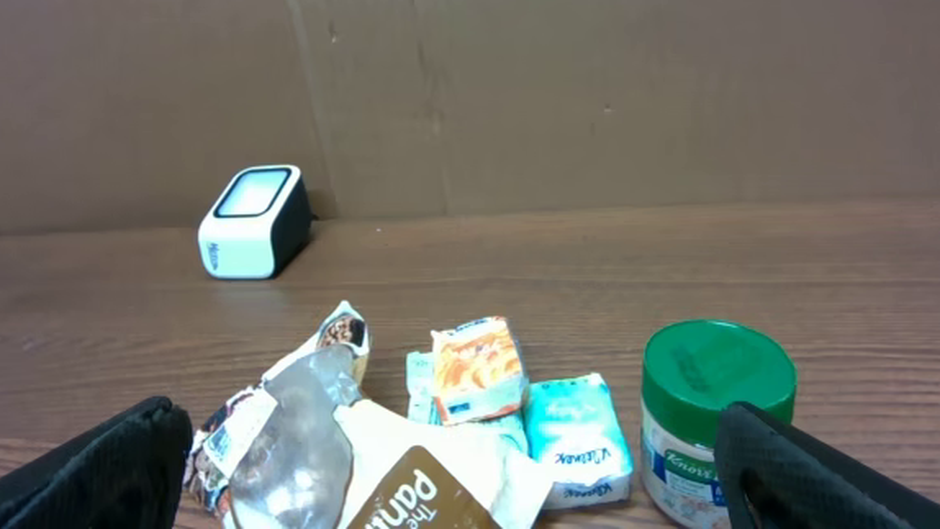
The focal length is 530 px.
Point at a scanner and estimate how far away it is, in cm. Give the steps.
Location: (254, 221)
Opposite edges: (202, 221), (311, 221)
Size in pixels = 311 - 202 = 109 px
True size ≈ 11.8 cm
Depth = focal length · true size / size in pixels = 530 · 11.8 / 109 = 57.4 cm
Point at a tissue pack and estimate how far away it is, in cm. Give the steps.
Location: (580, 441)
Opposite edges: (529, 449), (622, 434)
Size in pixels = √((622 - 529)² + (449 - 434)²) = 94 px
True size ≈ 5.0 cm
Depth = focal length · true size / size in pixels = 530 · 5.0 / 94 = 28.2 cm
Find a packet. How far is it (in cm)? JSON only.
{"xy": [479, 369], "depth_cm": 30.6}
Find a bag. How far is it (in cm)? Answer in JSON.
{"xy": [328, 456], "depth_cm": 26.5}
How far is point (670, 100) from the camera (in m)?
0.548
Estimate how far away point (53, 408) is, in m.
0.417
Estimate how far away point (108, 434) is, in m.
0.074
